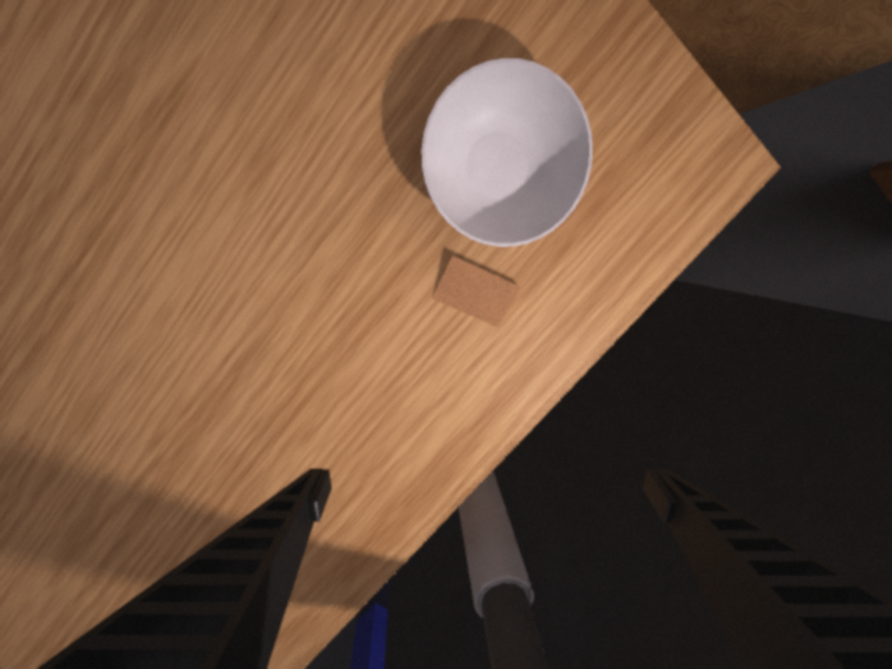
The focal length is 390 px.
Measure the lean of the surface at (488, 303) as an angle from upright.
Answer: About 76 degrees
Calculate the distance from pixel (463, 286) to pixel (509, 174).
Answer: About 13.5 cm
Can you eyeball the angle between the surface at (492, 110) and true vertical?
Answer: About 54 degrees
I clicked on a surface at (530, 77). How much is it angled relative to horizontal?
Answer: About 68 degrees
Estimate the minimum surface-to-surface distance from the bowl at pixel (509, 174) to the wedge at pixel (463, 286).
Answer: About 3.7 cm
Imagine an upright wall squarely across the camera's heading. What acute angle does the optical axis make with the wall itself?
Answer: About 16 degrees
